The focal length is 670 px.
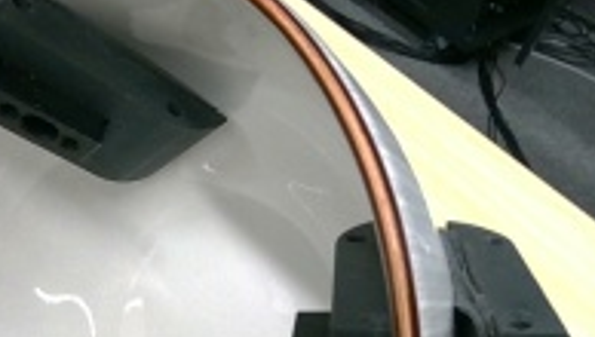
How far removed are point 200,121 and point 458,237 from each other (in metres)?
0.044

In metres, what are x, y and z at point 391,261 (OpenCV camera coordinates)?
(0.010, 0.010, 0.072)

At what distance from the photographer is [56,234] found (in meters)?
0.152

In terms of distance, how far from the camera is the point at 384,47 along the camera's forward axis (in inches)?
70.09

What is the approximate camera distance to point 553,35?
83.41 inches

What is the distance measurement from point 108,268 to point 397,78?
15.27 inches

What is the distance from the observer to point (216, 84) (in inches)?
4.33

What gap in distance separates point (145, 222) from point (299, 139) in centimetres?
5.2

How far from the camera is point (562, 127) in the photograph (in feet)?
5.762

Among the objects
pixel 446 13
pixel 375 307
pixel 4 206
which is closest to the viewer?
pixel 375 307

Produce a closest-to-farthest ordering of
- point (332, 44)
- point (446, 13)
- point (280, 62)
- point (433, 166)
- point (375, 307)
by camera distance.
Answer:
point (375, 307) < point (280, 62) < point (433, 166) < point (332, 44) < point (446, 13)

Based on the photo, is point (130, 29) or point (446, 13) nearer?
point (130, 29)

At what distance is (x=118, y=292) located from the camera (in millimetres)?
150

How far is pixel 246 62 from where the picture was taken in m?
0.102

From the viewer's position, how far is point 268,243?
136 millimetres

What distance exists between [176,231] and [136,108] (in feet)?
0.168

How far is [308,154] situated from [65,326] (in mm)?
76

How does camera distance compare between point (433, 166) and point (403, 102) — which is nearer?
point (433, 166)

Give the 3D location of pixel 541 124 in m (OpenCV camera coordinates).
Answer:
(0.650, -0.119, 1.740)

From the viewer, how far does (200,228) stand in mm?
143

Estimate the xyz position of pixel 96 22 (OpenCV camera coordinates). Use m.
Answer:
(-0.029, -0.021, 0.102)

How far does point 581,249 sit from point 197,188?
0.342 metres

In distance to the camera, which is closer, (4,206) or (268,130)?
(268,130)
